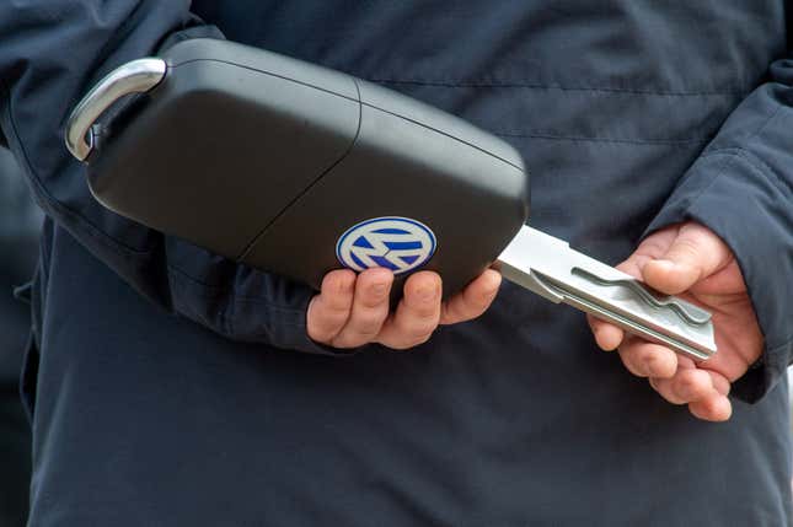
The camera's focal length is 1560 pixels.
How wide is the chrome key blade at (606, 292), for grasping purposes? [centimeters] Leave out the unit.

2.8

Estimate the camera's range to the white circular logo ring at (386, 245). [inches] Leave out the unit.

32.8

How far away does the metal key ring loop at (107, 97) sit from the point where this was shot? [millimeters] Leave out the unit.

772

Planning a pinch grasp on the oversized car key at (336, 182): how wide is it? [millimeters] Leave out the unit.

108

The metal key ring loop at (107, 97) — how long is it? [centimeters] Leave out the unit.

6.1

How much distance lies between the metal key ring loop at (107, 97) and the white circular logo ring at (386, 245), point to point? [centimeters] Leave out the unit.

16.7

